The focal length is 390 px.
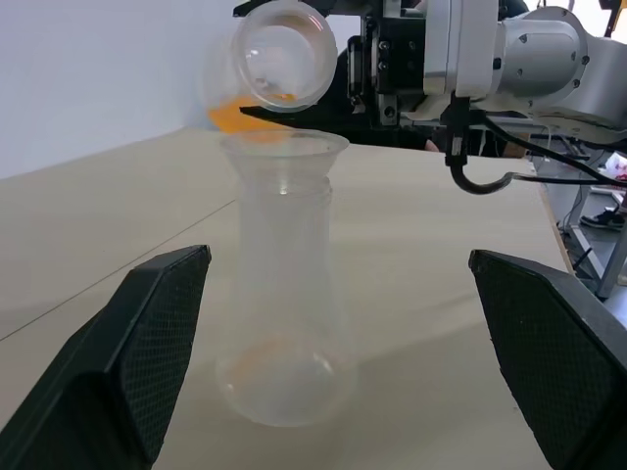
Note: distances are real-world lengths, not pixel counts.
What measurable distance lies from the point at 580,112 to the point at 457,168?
9.3 cm

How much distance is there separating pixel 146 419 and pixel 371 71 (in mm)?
198

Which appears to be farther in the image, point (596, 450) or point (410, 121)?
point (410, 121)

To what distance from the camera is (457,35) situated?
185mm

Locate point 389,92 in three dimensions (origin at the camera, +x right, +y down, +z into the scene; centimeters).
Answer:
(4.1, -7.9, 20.9)

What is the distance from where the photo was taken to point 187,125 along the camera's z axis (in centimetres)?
86.6

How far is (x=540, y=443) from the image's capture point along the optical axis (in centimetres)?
7.2

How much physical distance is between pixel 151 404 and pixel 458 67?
7.72 inches

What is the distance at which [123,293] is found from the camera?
0.069 metres

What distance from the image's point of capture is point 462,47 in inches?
7.33

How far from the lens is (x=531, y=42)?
0.227 metres

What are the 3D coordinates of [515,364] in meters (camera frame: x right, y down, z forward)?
(0.043, 0.027, 0.080)

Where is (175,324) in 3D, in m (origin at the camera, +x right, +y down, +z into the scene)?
(-0.028, 0.018, 0.079)

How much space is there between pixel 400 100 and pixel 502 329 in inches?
6.48

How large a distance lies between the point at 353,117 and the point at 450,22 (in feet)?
0.236

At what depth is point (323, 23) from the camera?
8.20 inches

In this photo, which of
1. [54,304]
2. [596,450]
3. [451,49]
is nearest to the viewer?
[596,450]

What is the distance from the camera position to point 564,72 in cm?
23.7

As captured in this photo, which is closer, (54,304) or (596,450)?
(596,450)

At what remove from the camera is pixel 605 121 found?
250 millimetres

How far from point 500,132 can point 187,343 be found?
0.244m

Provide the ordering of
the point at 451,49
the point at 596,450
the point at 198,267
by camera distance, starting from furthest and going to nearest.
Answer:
the point at 451,49
the point at 198,267
the point at 596,450

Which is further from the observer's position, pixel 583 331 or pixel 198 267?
pixel 198 267
